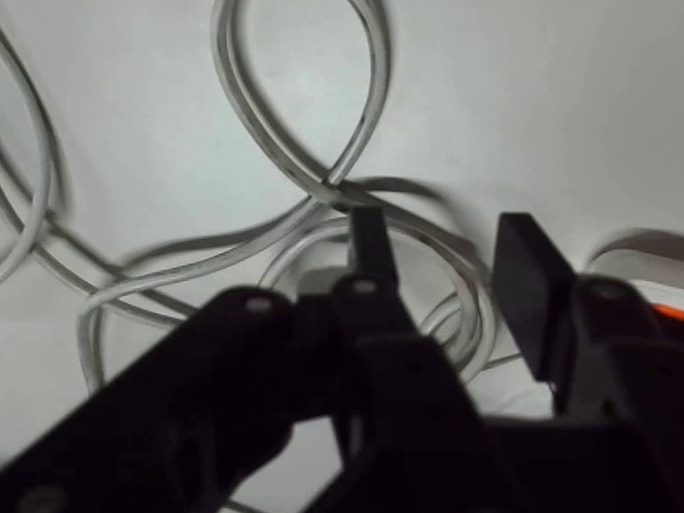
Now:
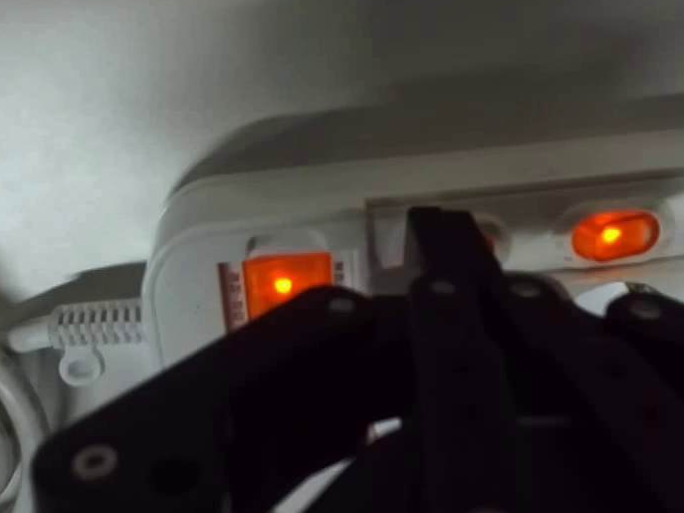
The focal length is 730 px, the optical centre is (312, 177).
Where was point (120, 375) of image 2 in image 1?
hidden
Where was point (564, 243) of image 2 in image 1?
out of view
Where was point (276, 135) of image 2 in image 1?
[671, 239]
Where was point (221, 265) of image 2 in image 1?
hidden
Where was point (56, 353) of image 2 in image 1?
hidden
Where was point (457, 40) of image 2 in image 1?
out of view
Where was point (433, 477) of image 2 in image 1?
on the gripper
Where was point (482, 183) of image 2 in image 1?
out of view
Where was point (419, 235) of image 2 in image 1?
on the gripper
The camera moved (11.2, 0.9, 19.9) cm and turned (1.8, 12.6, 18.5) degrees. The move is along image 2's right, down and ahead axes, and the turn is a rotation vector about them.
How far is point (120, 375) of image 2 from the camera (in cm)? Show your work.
Same point in image 1: hidden, so can't triangulate
Estimated depth ≈ 21.1 cm
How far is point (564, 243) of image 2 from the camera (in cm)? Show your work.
Same point in image 1: out of view, so can't triangulate
Estimated depth ≈ 18.1 cm
